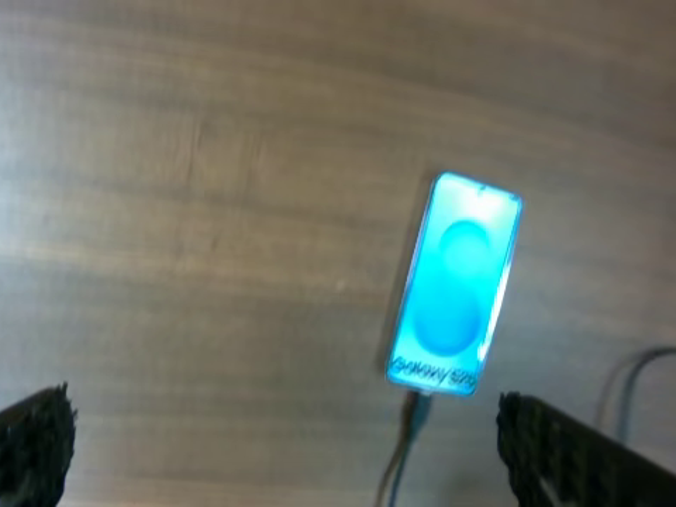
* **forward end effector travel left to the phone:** 8 inches.
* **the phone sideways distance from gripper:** Right: 4 inches.
